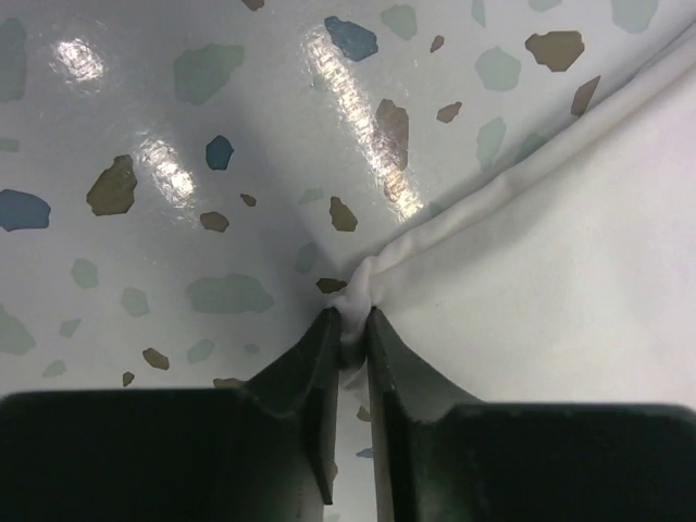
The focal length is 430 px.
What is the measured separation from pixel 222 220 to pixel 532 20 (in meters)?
0.111

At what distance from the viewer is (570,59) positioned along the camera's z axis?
134 mm

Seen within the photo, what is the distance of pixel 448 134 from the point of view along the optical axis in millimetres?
135

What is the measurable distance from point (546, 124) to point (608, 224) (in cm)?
4.2

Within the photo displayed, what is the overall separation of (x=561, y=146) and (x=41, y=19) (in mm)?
147

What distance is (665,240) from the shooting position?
0.161 metres

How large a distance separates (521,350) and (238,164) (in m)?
0.126

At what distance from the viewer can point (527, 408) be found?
0.033 meters

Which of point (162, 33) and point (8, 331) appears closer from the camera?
point (162, 33)

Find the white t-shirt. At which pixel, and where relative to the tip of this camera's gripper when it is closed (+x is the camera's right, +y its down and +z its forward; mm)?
(544, 250), offset (66, -24, -2)

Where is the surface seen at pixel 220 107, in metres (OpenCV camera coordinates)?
(-0.038, -0.044, 0.117)

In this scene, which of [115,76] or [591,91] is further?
[591,91]

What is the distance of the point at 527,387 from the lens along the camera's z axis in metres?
0.179

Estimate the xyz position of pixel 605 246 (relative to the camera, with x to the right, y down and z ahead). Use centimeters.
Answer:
(9.0, -0.8, 15.4)

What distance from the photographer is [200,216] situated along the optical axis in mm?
128

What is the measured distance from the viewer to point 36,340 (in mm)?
132

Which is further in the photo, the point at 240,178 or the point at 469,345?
the point at 469,345

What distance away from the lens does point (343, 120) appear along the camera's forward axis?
12.6cm
